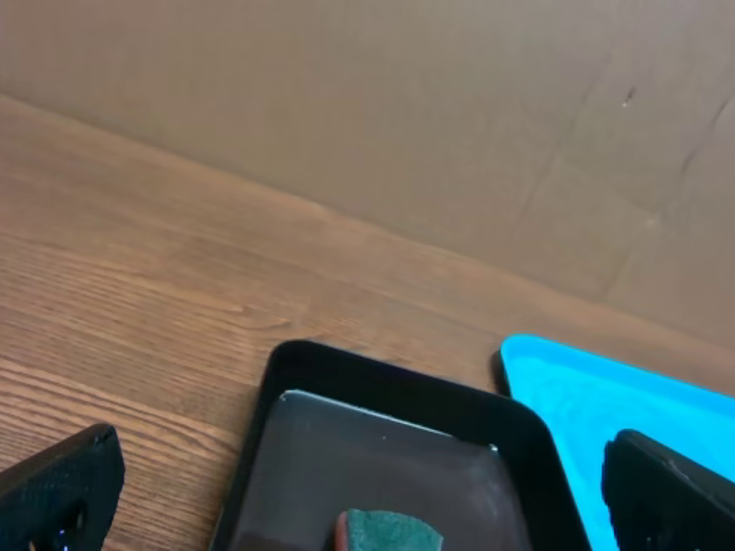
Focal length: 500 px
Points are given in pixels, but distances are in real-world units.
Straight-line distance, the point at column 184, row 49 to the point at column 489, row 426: 499 mm.
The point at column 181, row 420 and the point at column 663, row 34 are 568 mm apart.
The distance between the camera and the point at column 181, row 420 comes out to 289 mm.
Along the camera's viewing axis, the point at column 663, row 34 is 503 mm out.
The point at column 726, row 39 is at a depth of 501 mm.
